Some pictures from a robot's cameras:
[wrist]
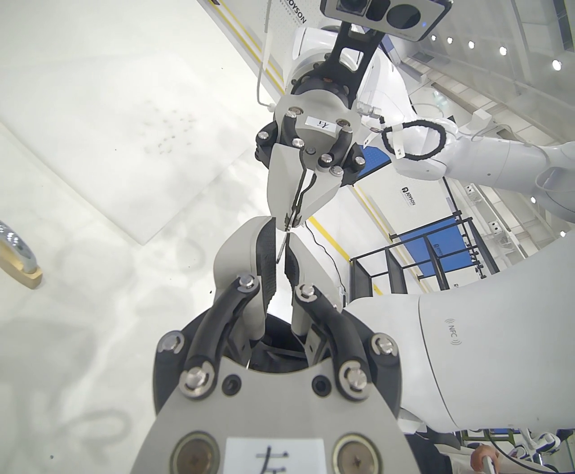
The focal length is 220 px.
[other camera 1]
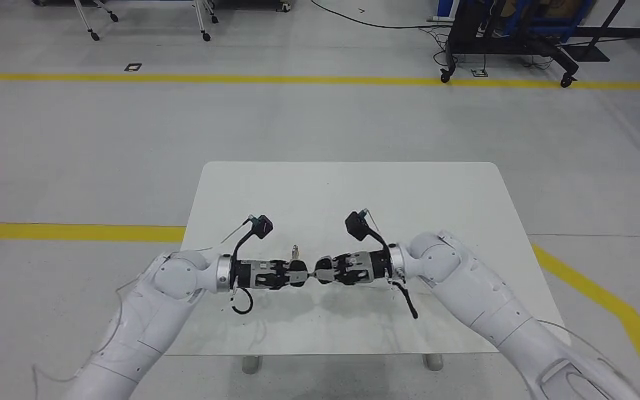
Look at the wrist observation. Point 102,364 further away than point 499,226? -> nope
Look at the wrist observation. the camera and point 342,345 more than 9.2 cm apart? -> nope
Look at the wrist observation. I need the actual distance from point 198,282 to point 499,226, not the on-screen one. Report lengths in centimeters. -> The actual distance between point 198,282 and point 499,226 is close to 546.9 cm.
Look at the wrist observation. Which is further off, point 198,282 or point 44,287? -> Between point 198,282 and point 44,287, the more distant from the lens is point 198,282.
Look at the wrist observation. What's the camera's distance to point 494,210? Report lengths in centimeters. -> Measured from the camera, point 494,210 is 384.9 cm away.
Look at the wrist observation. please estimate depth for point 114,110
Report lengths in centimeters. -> Seen from the camera, point 114,110 lies at a depth of 23.3 cm.
